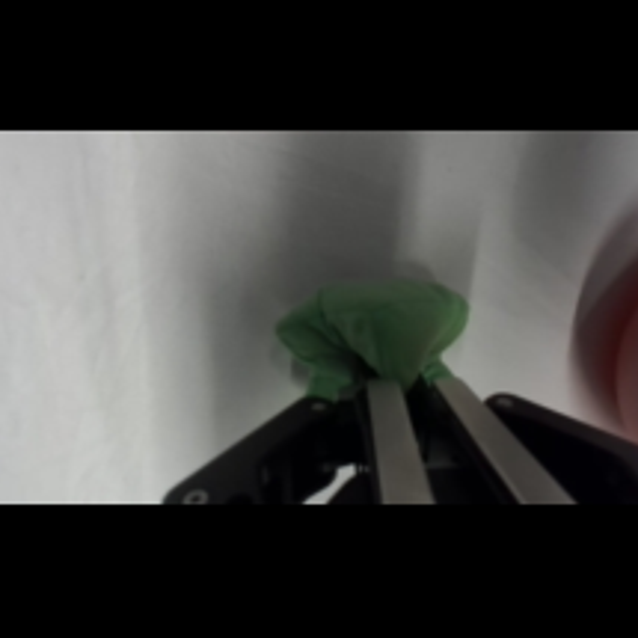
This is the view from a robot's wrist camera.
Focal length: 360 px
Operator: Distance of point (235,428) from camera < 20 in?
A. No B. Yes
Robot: B. Yes
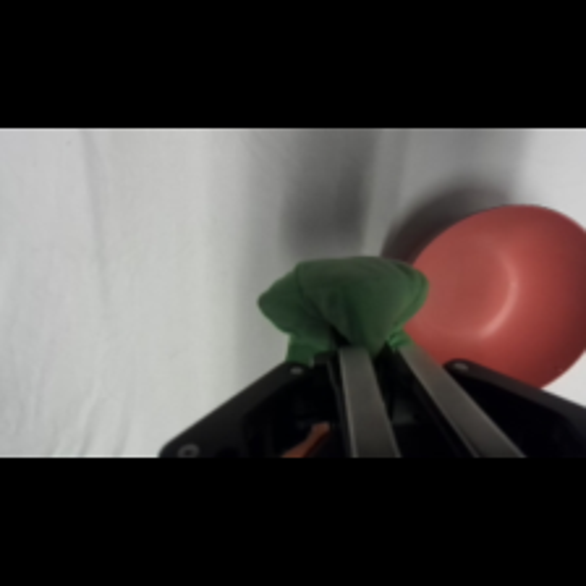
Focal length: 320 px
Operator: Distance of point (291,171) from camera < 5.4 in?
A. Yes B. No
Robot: B. No
